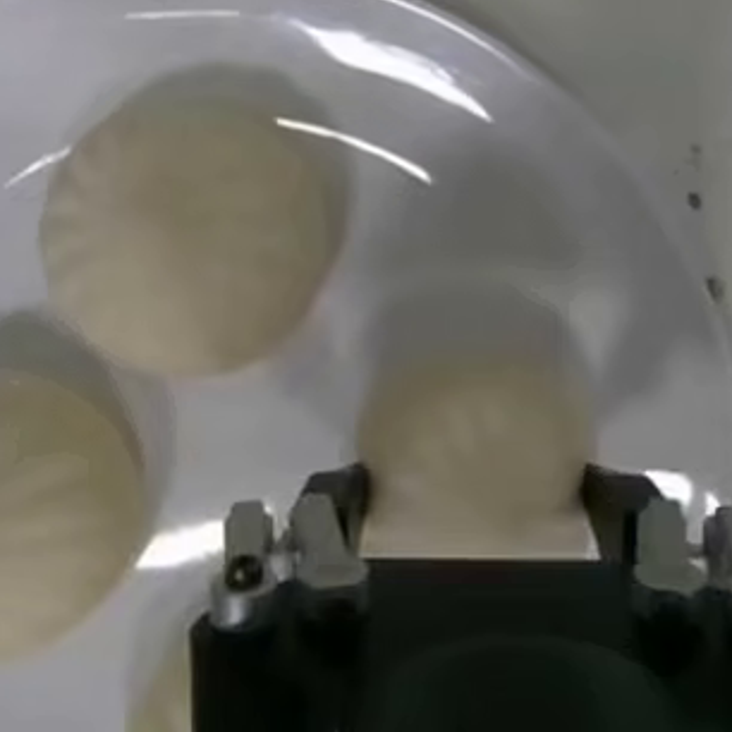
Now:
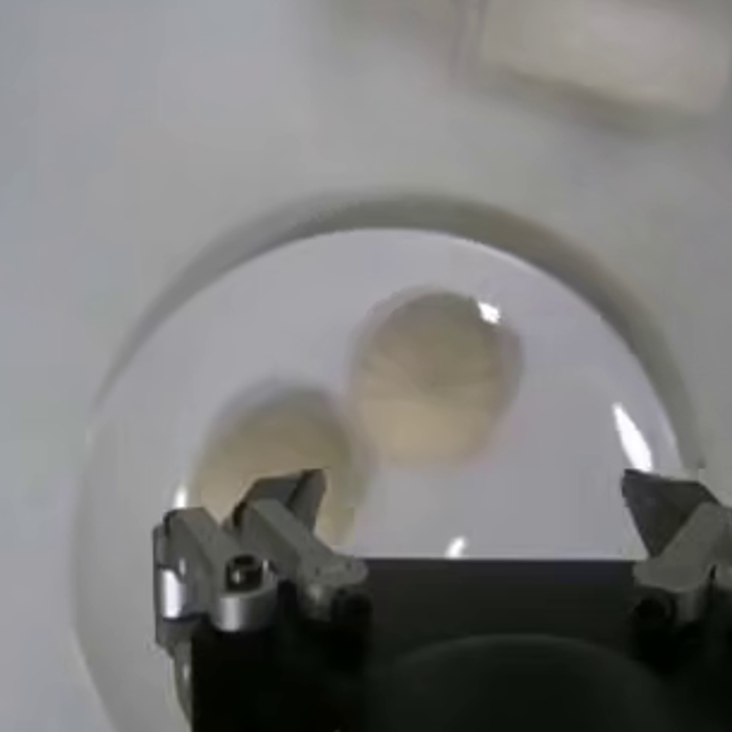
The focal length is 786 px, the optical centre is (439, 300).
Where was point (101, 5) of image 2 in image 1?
out of view
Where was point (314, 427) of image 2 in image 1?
[36, 370]
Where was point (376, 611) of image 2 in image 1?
on the gripper
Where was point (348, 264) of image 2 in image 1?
out of view
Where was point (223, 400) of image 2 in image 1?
out of view
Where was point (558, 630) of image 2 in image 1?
on the gripper
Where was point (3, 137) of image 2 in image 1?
out of view
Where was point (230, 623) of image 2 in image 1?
on the gripper
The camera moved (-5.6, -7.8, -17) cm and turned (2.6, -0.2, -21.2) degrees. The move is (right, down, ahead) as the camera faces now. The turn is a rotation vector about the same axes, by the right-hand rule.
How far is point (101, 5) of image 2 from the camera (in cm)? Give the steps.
Match in image 1: out of view, so can't triangulate
Estimated depth ≈ 40.8 cm
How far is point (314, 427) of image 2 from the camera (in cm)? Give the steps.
Match in image 1: (36, 370)
Lens distortion: small
Corrected for the turn = (36, 370) rotated by (-2.6, 0.2, 21.2) degrees = (35, 255)
Parallax in x = 35 − 314 = -279 px
Pixels from centre = 35 − 439 = -404 px
Depth = (focal length × move right − pixels from centre × move ahead) / parallax = (786 × (-5.6) − (-404) × (-17)) / (-279) = (-4401.6 − 6868) / (-279) = -11269.6 / (-279) = 40.4 cm
